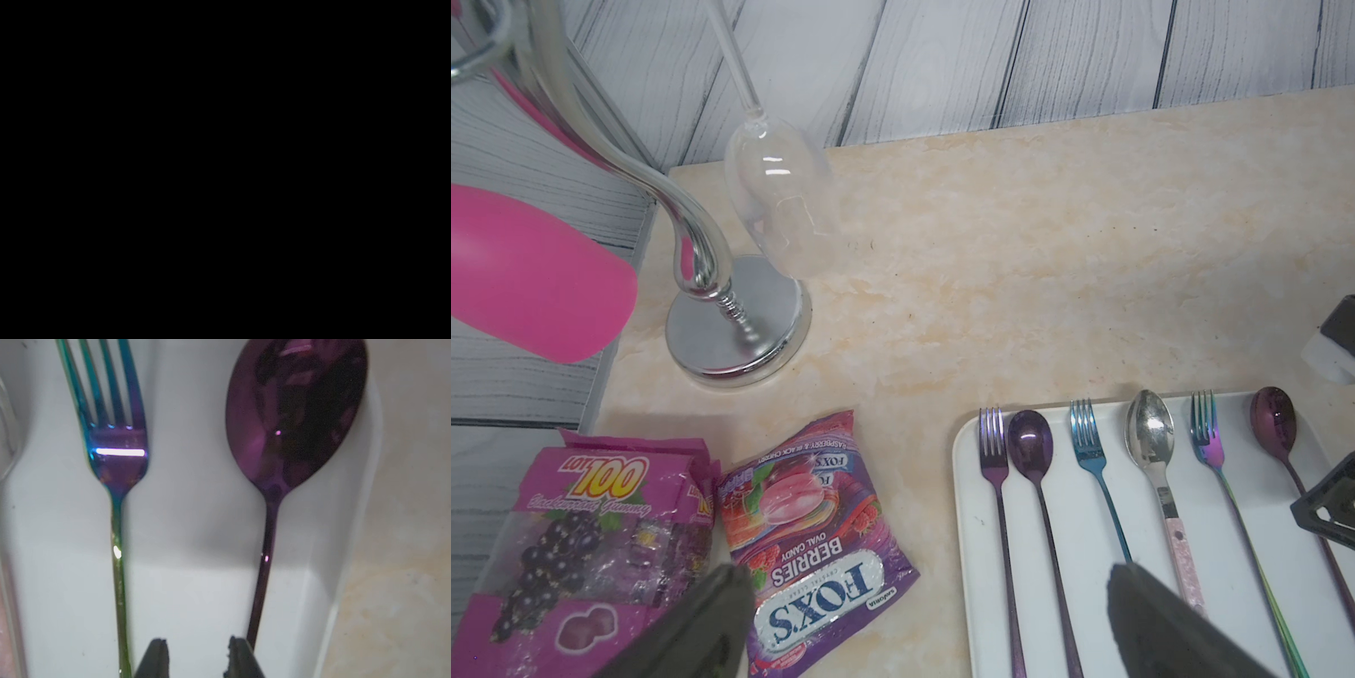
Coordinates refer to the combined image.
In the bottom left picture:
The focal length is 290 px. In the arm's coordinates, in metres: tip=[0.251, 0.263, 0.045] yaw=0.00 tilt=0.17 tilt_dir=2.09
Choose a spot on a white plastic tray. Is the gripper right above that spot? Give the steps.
White plastic tray: pixel (359, 527)
Going straight down, the gripper lands at: (221, 581)
Offset right in the picture ≈ 0.051 m
Offset up in the picture ≈ 0.025 m
Picture right, in the arm's axes = (cos(yaw), sin(yaw)) = (cos(0.00), sin(0.00)) = (1.000, 0.000)
Picture up, in the arm's axes = (-sin(yaw), cos(yaw)) = (0.000, 1.000)
Move = offset right * picture right + offset up * picture up = 0.051 * (1.000, 0.000) + 0.025 * (0.000, 1.000) = (0.051, 0.025) m
New position = tip + move = (0.251, 0.263) + (0.051, 0.025) = (0.302, 0.288) m
Distance to move = sqrt(0.051^2 + 0.025^2) = 0.057 m
Lined up (within 0.02 m)? 0.057 >= 0.02, so no
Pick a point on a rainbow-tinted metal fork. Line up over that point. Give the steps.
Rainbow-tinted metal fork: pixel (115, 455)
Going straight down, the gripper lands at: (221, 581)
Offset right in the picture ≈ -0.037 m
Offset up in the picture ≈ 0.052 m
Picture right, in the arm's axes = (cos(yaw), sin(yaw)) = (cos(0.00), sin(0.00)) = (1.000, 0.000)
Picture up, in the arm's axes = (-sin(yaw), cos(yaw)) = (0.000, 1.000)
Move = offset right * picture right + offset up * picture up = -0.037 * (1.000, 0.000) + 0.052 * (0.000, 1.000) = (-0.037, 0.052) m
New position = tip + move = (0.251, 0.263) + (-0.037, 0.052) = (0.214, 0.315) m
Distance to move = sqrt((-0.037)^2 + 0.052^2) = 0.064 m
Already lined up (within 0.02 m)? 0.064 >= 0.02, so no
